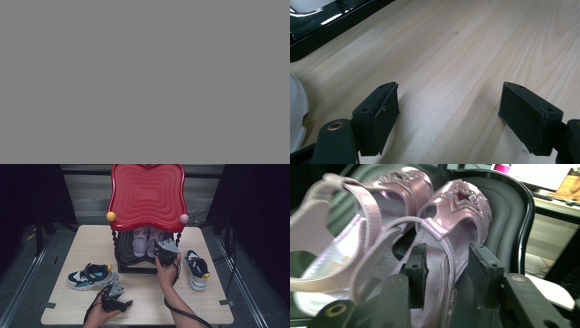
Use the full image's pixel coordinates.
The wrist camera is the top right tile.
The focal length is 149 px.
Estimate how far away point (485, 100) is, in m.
0.109
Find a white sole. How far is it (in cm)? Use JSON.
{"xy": [295, 102], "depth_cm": 8.6}
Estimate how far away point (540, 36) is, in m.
0.143
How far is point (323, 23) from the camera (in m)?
0.131
